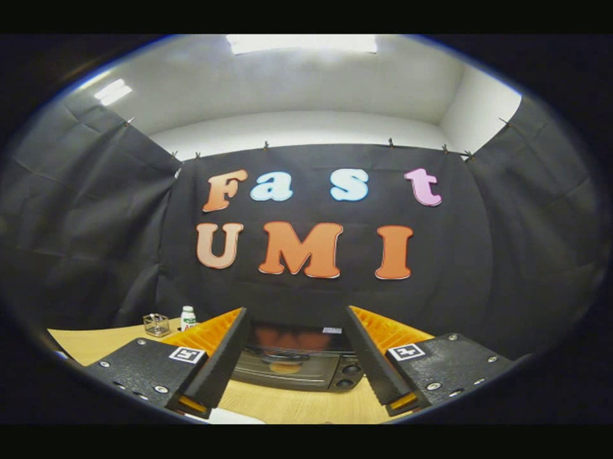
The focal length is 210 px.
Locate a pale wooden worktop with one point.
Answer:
(291, 405)

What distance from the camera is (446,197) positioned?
96.5 cm

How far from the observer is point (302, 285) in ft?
3.110

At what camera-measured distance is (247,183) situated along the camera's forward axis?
1158mm

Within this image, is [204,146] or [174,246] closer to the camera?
[174,246]

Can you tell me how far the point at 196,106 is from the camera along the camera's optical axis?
184.3cm

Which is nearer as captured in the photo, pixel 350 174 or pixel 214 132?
pixel 350 174

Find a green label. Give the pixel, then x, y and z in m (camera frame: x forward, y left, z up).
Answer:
[188, 317], at (0.547, 0.385, -0.330)

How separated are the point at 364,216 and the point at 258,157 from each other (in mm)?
759

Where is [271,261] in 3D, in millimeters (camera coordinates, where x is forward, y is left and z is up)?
(1002, 173, -177)

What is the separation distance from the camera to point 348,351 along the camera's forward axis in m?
0.378

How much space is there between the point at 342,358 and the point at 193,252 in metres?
1.037

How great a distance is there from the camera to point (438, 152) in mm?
1056

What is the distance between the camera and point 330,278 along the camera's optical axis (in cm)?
94.1

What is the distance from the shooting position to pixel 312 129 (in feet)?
6.521

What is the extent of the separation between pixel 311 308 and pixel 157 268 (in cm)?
95.3

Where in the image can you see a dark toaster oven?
[297,363]

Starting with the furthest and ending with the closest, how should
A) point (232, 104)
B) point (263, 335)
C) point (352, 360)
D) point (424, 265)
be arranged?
1. point (232, 104)
2. point (424, 265)
3. point (263, 335)
4. point (352, 360)

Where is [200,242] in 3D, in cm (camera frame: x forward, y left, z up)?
(109.2, 61.1, -8.2)

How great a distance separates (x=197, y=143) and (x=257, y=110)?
0.838m

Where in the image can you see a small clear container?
(156, 324)
